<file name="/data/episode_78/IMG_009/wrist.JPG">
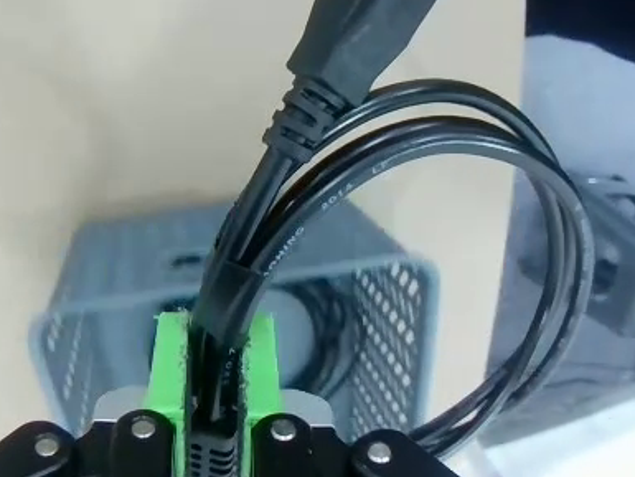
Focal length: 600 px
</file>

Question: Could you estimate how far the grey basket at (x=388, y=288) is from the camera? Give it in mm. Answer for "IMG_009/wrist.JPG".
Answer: 390 mm

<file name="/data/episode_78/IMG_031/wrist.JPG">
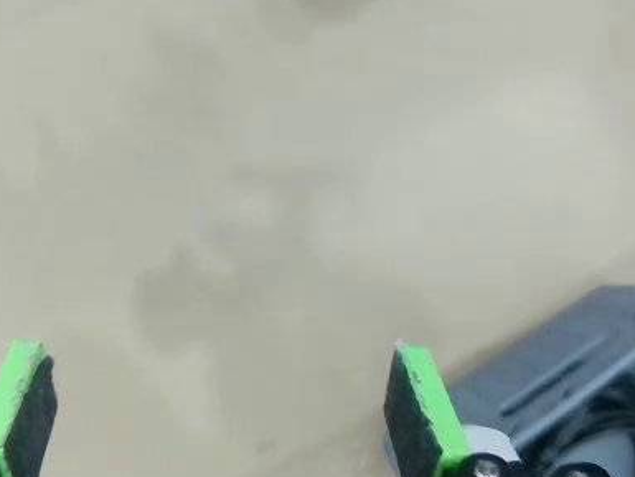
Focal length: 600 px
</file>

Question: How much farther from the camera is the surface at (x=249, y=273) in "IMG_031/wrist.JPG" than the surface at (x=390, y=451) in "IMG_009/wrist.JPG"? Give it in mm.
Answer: 270 mm

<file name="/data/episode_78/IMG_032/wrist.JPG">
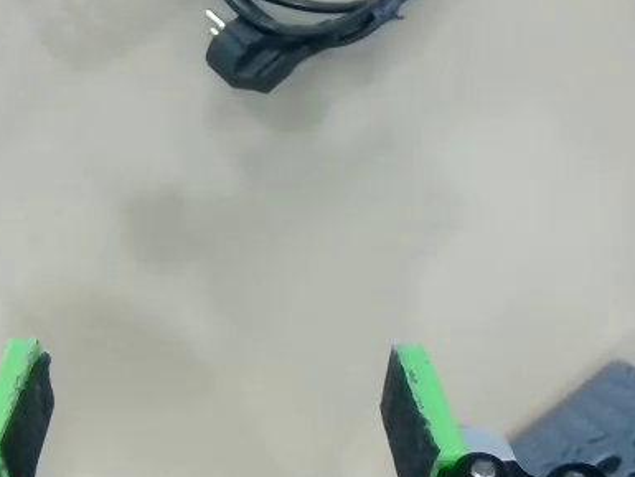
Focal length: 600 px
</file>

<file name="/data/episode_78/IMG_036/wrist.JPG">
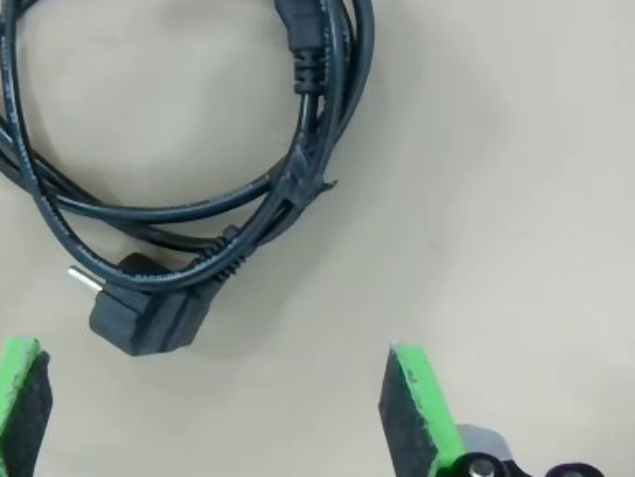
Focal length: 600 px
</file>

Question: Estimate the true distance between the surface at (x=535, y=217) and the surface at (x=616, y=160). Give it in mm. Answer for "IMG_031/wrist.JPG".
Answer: 79 mm

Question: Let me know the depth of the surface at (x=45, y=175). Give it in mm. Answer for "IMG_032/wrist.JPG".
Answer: 326 mm

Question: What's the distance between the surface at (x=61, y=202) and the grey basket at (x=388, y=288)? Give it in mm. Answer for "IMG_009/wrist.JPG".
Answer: 225 mm

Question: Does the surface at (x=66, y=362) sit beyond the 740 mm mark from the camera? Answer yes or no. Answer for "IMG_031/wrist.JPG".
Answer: no

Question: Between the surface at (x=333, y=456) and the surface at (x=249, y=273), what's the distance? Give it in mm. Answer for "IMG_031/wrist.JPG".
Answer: 133 mm

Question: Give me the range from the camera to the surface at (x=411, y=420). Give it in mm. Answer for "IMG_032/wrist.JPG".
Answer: 121 mm

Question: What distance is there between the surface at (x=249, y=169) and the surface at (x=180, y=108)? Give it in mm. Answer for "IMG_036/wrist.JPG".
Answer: 36 mm

